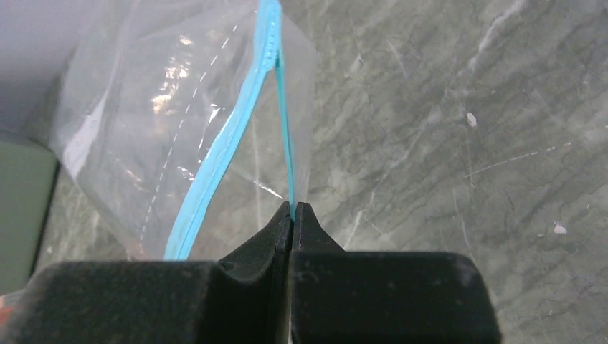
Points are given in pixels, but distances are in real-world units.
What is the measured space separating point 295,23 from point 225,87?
0.266 ft

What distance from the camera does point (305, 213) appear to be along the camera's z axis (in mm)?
123

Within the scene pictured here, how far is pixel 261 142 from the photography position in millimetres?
249

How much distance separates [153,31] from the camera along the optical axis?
0.36 m

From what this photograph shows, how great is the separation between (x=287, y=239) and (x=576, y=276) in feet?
0.45

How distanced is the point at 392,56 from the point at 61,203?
0.48 meters

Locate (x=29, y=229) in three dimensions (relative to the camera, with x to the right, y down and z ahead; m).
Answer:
(-0.389, 0.082, 0.428)

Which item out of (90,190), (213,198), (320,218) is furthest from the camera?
(90,190)

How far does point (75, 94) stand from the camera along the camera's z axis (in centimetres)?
45.1

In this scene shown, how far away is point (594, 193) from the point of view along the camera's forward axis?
14.0 cm

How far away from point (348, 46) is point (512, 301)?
0.594 ft

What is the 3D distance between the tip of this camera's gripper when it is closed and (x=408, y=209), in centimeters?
7.2

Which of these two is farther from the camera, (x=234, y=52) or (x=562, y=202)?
(x=234, y=52)

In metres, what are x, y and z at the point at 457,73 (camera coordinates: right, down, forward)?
(0.085, -0.056, 0.178)

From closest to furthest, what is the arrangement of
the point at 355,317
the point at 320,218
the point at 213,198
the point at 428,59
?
the point at 355,317, the point at 428,59, the point at 320,218, the point at 213,198

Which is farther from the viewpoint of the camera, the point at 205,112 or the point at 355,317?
the point at 205,112

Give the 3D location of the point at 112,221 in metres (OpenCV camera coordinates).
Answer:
(-0.223, 0.058, 0.351)

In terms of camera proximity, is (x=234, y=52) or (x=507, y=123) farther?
(x=234, y=52)

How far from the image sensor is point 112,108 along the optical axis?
0.38m

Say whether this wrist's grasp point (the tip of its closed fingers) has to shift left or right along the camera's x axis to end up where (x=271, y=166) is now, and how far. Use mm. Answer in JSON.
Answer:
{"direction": "left", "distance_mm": 24}

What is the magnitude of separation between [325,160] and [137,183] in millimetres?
229

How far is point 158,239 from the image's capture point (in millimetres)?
301

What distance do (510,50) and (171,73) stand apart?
0.984 ft

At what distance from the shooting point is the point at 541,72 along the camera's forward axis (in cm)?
15.7

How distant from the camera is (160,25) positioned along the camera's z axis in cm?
34.9

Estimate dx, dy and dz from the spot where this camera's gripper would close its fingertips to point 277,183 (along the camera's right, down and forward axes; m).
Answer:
(-0.019, -0.009, 0.087)

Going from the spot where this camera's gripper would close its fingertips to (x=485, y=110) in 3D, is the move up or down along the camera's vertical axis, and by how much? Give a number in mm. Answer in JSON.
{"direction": "up", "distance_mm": 51}
